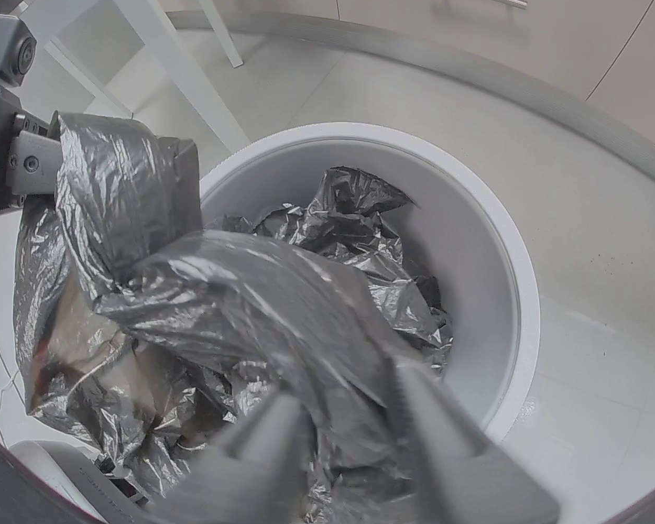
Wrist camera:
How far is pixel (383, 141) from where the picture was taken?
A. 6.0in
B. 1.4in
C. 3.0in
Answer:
A
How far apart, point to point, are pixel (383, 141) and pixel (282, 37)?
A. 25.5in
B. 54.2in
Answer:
A
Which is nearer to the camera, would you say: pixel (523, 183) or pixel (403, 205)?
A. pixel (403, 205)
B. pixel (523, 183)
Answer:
A
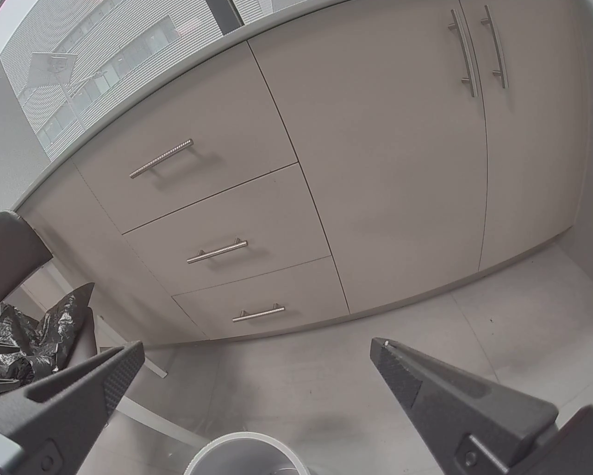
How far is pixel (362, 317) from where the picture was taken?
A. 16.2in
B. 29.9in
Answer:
B
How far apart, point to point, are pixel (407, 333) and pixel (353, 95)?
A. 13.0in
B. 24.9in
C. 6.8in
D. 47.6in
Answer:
B
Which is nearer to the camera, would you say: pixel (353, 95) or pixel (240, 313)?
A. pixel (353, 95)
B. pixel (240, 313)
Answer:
A
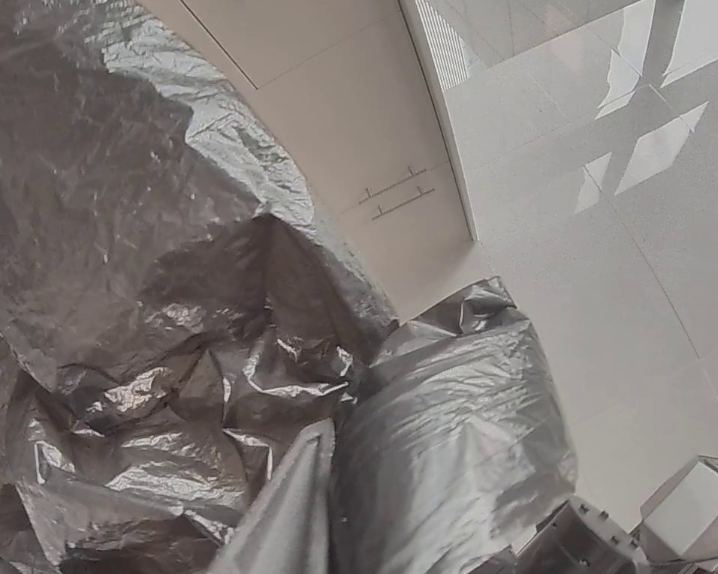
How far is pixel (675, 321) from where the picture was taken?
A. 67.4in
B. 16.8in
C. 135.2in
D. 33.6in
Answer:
D
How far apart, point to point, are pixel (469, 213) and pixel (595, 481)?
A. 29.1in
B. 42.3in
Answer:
A
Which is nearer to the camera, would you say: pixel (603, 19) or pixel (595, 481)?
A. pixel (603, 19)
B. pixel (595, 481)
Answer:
B
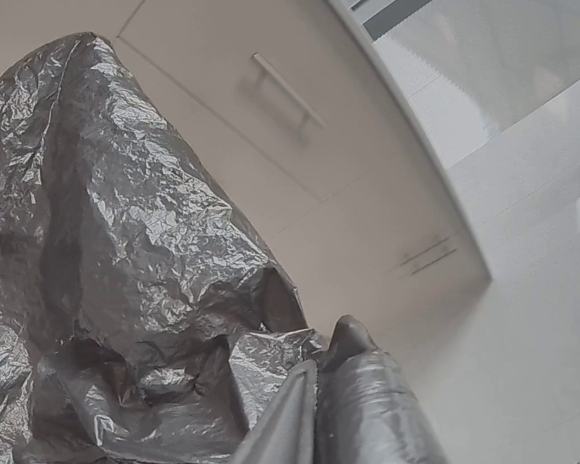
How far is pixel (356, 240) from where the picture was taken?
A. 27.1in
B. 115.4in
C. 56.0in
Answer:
A
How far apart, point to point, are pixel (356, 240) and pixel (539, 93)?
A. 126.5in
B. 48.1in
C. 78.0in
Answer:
B
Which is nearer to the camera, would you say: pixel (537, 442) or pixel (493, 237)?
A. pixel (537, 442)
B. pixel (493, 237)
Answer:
A
